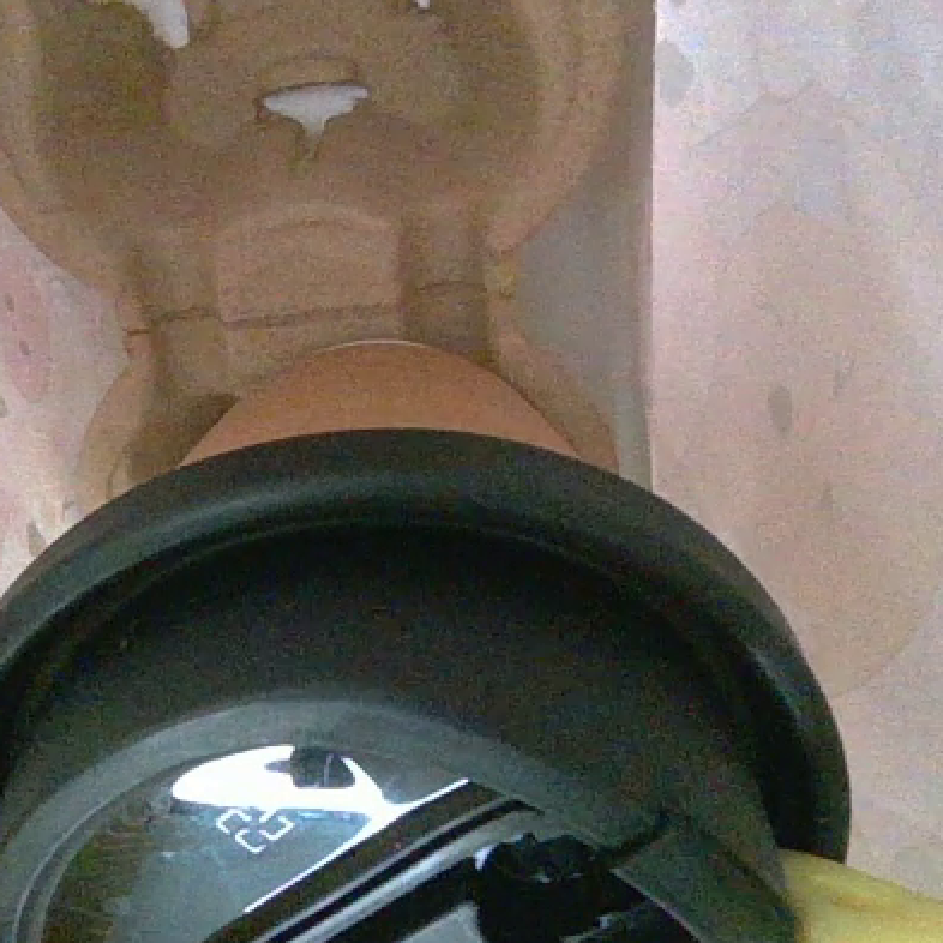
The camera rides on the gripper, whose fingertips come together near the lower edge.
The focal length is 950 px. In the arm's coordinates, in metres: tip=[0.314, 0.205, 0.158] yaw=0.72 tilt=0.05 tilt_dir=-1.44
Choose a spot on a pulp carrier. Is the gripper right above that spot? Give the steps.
Pulp carrier: at (301, 202)
Going straight down, the gripper lands at: (380, 898)
Error right in the image ≈ -0.017 m
Error up in the image ≈ 0.051 m
Image right, in the arm's axes = (cos(yaw), sin(yaw)) = (cos(0.72), sin(0.72)) = (0.752, 0.659)
Image up, in the arm's axes = (-sin(yaw), cos(yaw)) = (-0.659, 0.752)
Move = error right × image right + error up × image up = -0.017 × (0.752, 0.659) + 0.051 × (-0.659, 0.752) = (-0.046, 0.027) m
Target = tip + move = (0.314, 0.205) + (-0.046, 0.027) = (0.268, 0.232) m
Distance to move = √((-0.046)² + 0.027²) = 0.053 m
Lined up (within 0.02 m)? 0.053 ≥ 0.02, so no
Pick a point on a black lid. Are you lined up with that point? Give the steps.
Black lid: at (385, 826)
Going straight down, the gripper lands at: (380, 898)
Error right in the image ≈ 0.000 m
Error up in the image ≈ 0.025 m
Image right, in the arm's axes = (cos(yaw), sin(yaw)) = (cos(0.72), sin(0.72)) = (0.752, 0.659)
Image up, in the arm's axes = (-sin(yaw), cos(yaw)) = (-0.659, 0.752)
Move = error right × image right + error up × image up = 0.000 × (0.752, 0.659) + 0.025 × (-0.659, 0.752) = (-0.016, 0.019) m
Target = tip + move = (0.314, 0.205) + (-0.016, 0.019) = (0.298, 0.224) m
Distance to move = √((-0.016)² + 0.019²) = 0.025 m
Lined up (within 0.02 m)? 0.025 ≥ 0.02, so no
